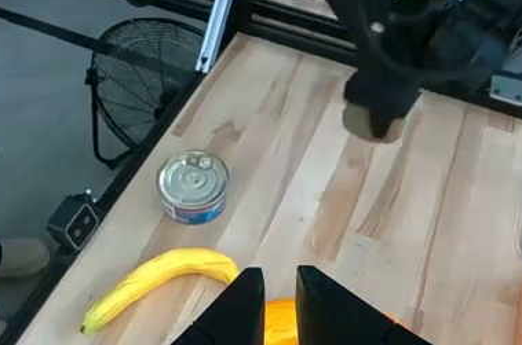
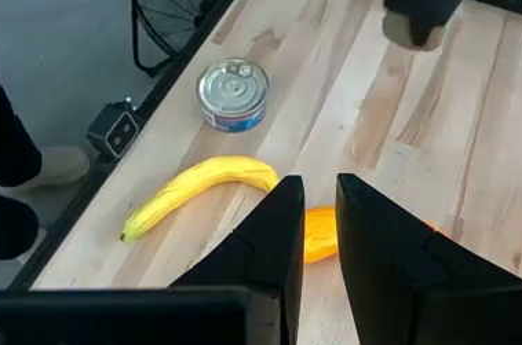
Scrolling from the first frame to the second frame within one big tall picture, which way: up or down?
down
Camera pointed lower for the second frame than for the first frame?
yes
